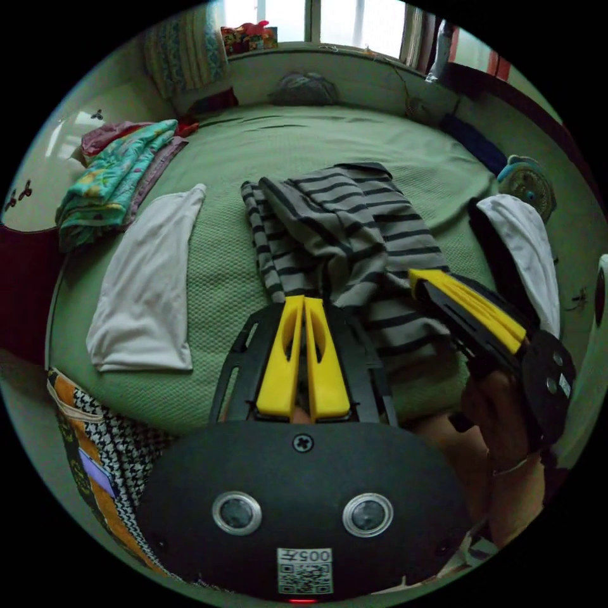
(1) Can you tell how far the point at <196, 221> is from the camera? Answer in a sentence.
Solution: As far as I can tell, the point at <196, 221> is 24.8cm from the camera.
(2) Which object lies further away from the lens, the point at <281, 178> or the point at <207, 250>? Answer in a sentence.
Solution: Comparing how far the point at <281, 178> and the point at <207, 250> are from the camera, the farther is the point at <281, 178>.
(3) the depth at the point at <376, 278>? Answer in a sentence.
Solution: In this image, the depth of the point at <376, 278> is roughly 16.1cm.
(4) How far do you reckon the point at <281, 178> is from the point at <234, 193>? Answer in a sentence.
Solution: A straight line from the point at <281, 178> to the point at <234, 193> would be 9.2cm long.
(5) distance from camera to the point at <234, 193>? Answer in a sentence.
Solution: The distance between the camera and the point at <234, 193> comes out to 26.6cm.
